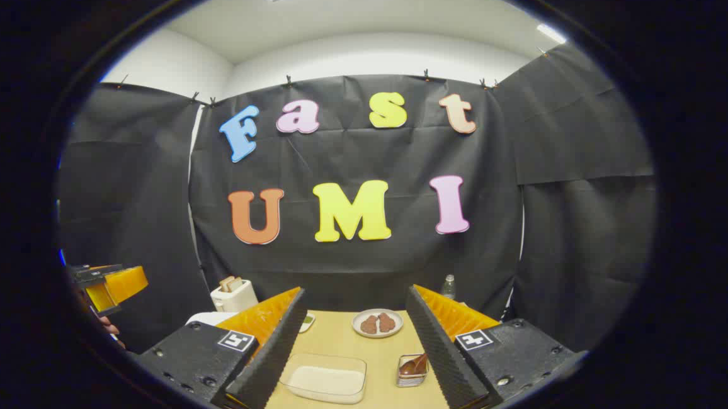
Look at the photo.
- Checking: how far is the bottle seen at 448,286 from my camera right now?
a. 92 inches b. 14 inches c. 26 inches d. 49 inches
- c.
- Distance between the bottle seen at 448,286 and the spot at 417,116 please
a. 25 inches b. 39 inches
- b.
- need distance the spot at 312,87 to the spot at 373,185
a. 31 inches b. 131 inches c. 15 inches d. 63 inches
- a.
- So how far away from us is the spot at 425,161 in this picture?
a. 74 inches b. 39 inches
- b.
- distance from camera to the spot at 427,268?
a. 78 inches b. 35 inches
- b.
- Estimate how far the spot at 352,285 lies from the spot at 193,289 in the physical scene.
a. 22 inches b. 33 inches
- b.
